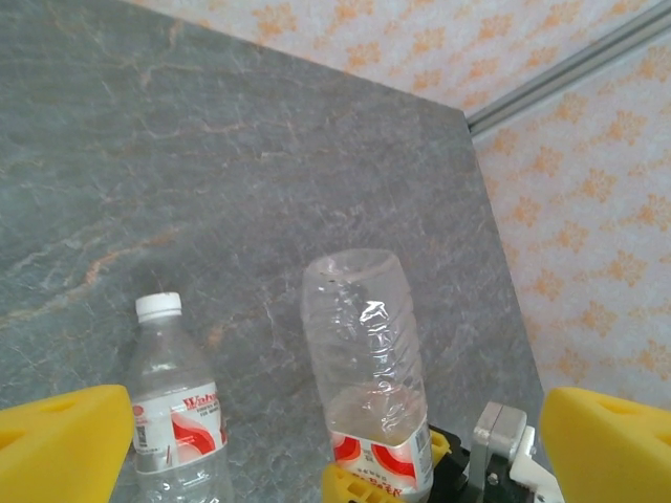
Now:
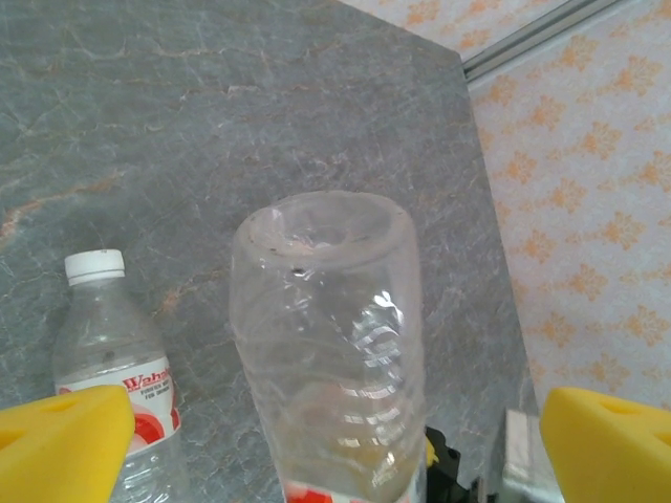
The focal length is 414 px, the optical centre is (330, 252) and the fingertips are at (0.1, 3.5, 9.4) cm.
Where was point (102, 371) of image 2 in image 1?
[167, 392]
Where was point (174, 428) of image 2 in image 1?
[222, 443]
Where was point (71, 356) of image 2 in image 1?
[141, 380]
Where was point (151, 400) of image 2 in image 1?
[205, 417]
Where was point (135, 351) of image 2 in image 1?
[192, 376]
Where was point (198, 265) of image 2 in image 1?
[237, 306]
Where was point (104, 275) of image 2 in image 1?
[166, 313]
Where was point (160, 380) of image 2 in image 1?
[212, 401]
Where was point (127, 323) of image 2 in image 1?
[184, 353]
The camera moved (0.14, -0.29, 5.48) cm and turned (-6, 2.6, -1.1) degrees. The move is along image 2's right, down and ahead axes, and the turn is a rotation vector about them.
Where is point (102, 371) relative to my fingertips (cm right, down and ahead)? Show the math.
In image 1: (167, 392)
Lens distortion: small
Corrected for the turn = (167, 392) rotated by (6, -2.6, 1.1) degrees = (148, 344)
Shift in x = 148 - 102 = 46 px
Pixels from centre = 148 - 330 = -182 px
Depth = (focal length * move right - pixels from centre * move ahead) / shift = (414 * 0.14 - (-182) * 5.48) / 46 = (57.96 - (-997.36)) / 46 = 1055.32 / 46 = 22.9 cm
Right of the camera ~ -12.7 cm
Down from the camera ~ 6.7 cm
From the fingertips = (right, down, depth) - fingertips = (-12.7, 6.7, 22.9) - (0.1, 3.5, 9.4) = (-12.8, 3.2, 13.5) cm
Between the fingers? no
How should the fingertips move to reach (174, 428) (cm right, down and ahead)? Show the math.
In image 1: (222, 443)
Lens distortion: small
Corrected for the turn = (222, 443) rotated by (6, -2.6, 1.1) degrees = (203, 393)
Shift in y = 393 - 428 = -35 px
Pixels from centre = 393 - 252 = 141 px
Depth = (focal length * move down - pixels from centre * move ahead) / shift = (414 * (-0.29) - 141 * 5.48) / (-35) = (-120.06 - 772.68) / (-35) = -892.74 / (-35) = 25.5 cm
Right of the camera = (x - centre x) * depth / focal length = (174 - 330) * 25.5 / 414 = -9.6 cm
Down from the camera = (y - centre y) * depth / focal length = (428 - 252) * 25.5 / 414 = 10.8 cm
From the fingertips = (right, down, depth) - fingertips = (-9.6, 10.8, 25.5) - (0.1, 3.5, 9.4) = (-9.7, 7.3, 16.1) cm
Between the fingers? no
